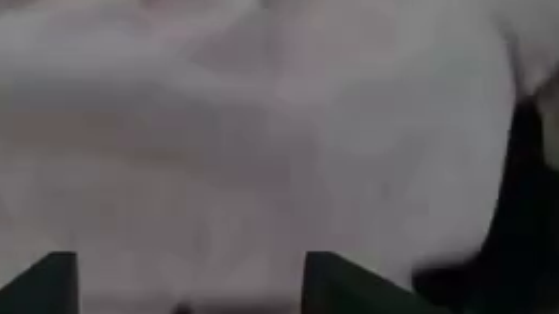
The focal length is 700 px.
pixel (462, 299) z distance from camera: 31.1 cm
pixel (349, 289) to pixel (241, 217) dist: 17.3 cm
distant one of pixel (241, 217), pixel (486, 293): pixel (486, 293)
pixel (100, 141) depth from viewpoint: 25.5 cm
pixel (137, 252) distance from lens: 26.5 cm
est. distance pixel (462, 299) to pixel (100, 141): 16.3 cm
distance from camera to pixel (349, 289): 9.2 cm
